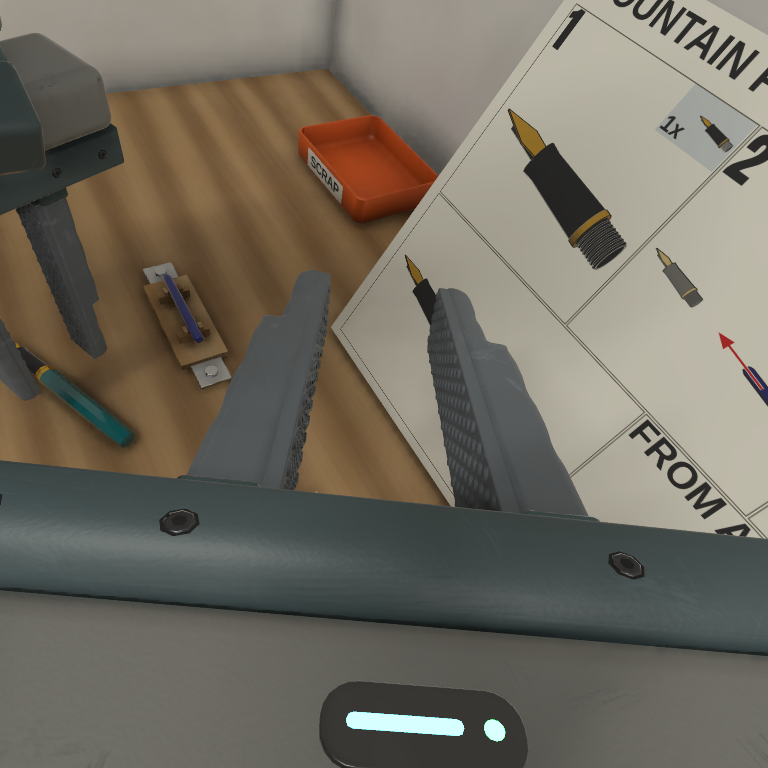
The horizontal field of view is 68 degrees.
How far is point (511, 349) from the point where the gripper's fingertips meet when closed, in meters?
0.170

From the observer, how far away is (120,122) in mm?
593

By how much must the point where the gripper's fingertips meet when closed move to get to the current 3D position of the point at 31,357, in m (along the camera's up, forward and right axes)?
(-0.008, 0.189, -0.244)

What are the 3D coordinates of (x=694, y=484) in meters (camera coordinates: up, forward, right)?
(-0.051, 0.288, 0.158)

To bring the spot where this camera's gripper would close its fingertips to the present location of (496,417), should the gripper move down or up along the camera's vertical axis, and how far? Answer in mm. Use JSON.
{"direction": "down", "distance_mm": 34}

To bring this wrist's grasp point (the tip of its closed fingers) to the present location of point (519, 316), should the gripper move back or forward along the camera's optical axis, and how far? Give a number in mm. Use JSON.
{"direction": "forward", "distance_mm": 146}

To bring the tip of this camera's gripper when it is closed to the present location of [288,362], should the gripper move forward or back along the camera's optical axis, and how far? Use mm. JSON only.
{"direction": "back", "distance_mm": 72}

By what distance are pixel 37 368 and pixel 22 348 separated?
0.91 inches

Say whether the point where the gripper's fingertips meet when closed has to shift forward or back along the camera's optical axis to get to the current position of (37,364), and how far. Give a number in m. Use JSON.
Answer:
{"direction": "forward", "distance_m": 0.186}

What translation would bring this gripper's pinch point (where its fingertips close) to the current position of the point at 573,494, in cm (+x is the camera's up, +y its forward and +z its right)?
(-4.7, -10.1, 3.6)

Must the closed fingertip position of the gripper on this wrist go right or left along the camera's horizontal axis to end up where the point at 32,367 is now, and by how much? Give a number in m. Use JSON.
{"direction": "left", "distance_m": 0.241}

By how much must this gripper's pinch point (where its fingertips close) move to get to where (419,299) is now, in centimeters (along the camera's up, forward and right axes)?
(3.4, 19.8, 2.7)

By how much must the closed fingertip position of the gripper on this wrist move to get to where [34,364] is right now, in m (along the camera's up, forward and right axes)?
(-0.013, 0.186, -0.240)

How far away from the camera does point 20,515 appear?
0.069 metres

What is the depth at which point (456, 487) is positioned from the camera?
13.3 centimetres

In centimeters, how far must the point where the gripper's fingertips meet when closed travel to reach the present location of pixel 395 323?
21.3

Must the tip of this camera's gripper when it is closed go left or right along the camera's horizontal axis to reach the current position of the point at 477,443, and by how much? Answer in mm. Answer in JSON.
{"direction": "right", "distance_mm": 21}

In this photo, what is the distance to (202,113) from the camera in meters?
0.627
